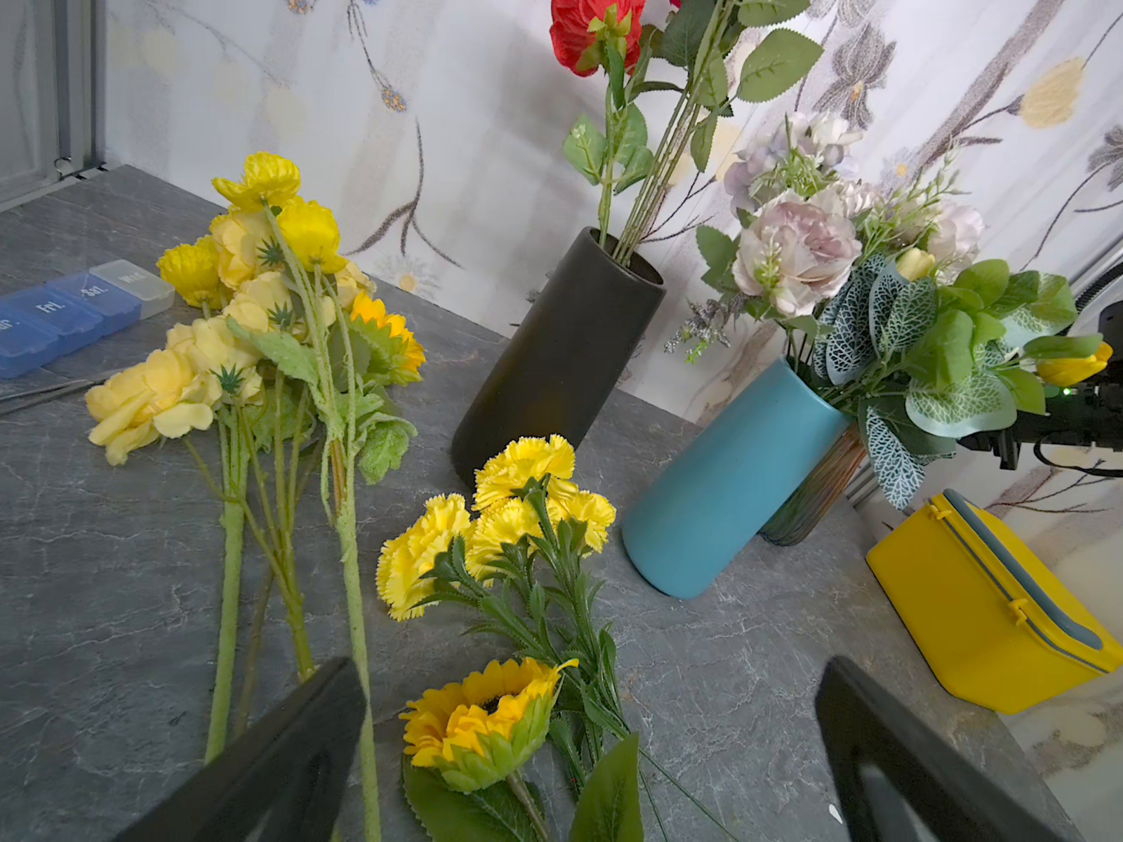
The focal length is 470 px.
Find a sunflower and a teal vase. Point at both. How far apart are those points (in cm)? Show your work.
Sunflower: at (476, 726), depth ≈ 21.4 cm
Teal vase: at (715, 495), depth ≈ 37.4 cm
Difference in the image plane ≈ 17.0 cm
Depth difference = 37.4 − 21.4 = 16.0 cm
Straight-line distance = √(difference in the image plane² + depth difference²) = √(17.0² + 16.0²) = 23.3 cm
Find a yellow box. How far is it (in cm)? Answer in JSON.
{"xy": [1010, 641], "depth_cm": 53.5}
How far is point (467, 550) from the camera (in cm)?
31.2
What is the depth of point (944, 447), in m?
0.311
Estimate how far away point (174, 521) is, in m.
0.255
